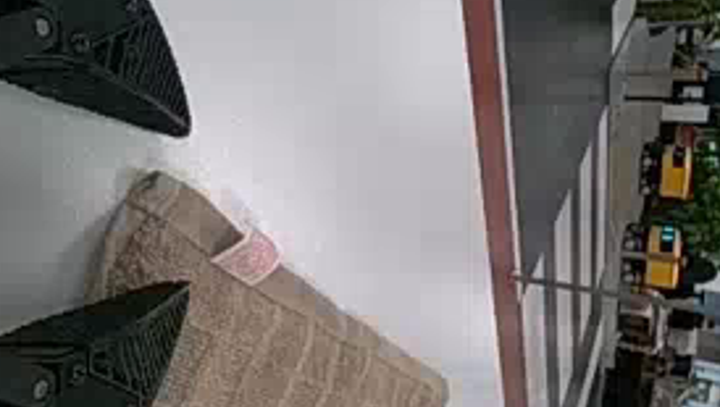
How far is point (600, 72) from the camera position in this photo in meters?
5.591

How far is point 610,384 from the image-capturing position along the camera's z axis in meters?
8.411

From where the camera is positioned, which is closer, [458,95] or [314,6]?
[314,6]

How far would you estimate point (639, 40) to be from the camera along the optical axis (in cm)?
737.9

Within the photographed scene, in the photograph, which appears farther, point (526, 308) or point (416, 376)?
point (526, 308)

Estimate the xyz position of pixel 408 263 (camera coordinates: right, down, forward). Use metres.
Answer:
(0.034, 0.042, 0.390)

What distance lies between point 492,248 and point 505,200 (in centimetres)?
31.9

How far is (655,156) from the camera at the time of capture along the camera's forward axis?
9172mm

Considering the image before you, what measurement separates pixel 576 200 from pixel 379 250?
16.829 ft

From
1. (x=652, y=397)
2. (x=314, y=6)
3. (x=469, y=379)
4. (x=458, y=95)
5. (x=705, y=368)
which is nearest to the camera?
(x=314, y=6)

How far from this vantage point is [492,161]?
119.93 inches

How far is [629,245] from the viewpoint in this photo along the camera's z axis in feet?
25.801

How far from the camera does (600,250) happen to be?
6.509 meters

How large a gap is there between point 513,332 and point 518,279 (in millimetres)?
380

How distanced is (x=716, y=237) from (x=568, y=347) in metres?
5.413

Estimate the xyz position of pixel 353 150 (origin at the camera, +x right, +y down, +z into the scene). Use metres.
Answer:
(-0.003, -0.029, 0.321)

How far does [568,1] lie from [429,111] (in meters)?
4.387

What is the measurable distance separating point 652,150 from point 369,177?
10.164 meters

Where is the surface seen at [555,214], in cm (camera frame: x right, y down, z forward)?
(156.8, 8.4, 447.7)

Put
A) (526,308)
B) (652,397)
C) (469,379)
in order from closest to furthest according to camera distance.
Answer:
(469,379), (526,308), (652,397)

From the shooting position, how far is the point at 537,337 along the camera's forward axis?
14.074 feet

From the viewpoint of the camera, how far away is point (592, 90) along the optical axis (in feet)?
17.440

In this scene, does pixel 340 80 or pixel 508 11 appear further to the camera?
pixel 508 11
